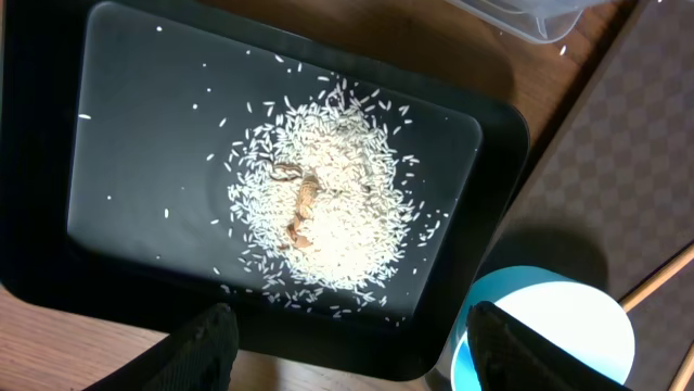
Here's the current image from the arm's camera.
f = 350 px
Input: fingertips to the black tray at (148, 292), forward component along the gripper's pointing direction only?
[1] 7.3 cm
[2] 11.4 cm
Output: 2
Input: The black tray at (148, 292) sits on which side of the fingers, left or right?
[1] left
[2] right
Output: 1
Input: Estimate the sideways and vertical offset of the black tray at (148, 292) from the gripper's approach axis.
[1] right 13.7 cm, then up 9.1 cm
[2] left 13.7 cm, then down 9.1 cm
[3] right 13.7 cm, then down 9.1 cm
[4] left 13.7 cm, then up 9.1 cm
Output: 2
